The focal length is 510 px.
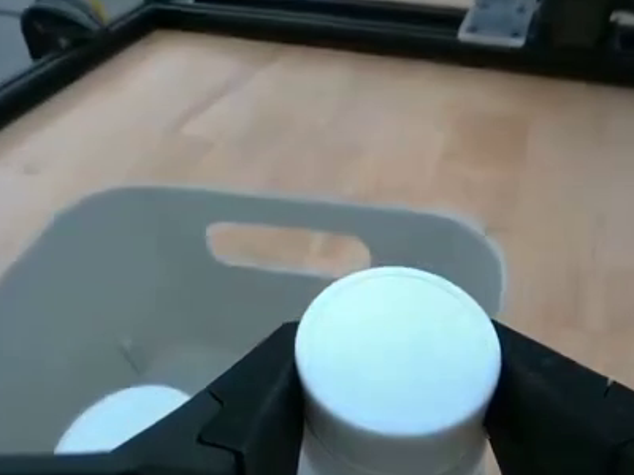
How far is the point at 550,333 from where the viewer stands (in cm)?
20.8

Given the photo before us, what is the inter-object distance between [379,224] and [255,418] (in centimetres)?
9.9

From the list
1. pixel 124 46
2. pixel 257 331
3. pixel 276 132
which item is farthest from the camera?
pixel 124 46

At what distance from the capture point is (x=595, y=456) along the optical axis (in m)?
0.060

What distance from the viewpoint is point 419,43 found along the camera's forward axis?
390mm

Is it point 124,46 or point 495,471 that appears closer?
point 495,471

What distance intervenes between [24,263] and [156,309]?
0.051 meters

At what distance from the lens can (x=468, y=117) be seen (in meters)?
0.331

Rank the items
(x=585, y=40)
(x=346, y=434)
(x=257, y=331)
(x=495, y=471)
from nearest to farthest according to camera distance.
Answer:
1. (x=346, y=434)
2. (x=495, y=471)
3. (x=257, y=331)
4. (x=585, y=40)

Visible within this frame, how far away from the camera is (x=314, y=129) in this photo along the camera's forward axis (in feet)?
1.093

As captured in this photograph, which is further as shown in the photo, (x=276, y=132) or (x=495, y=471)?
(x=276, y=132)

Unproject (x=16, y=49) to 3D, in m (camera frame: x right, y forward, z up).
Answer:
(-1.491, 2.607, 0.933)

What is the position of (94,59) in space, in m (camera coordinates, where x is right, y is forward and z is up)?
(-0.177, 0.416, 0.142)

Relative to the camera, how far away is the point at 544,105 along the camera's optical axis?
1.101 ft

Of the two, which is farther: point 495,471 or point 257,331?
point 257,331

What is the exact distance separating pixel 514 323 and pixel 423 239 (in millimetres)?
88

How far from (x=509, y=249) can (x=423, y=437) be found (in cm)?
18.9

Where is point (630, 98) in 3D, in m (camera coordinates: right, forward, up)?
(0.209, 0.335, 0.093)

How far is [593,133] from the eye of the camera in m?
0.309

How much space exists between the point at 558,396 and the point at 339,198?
216mm

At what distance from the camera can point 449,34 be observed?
15.12 inches

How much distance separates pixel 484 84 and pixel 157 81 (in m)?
0.241

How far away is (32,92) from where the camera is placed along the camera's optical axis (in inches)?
14.73
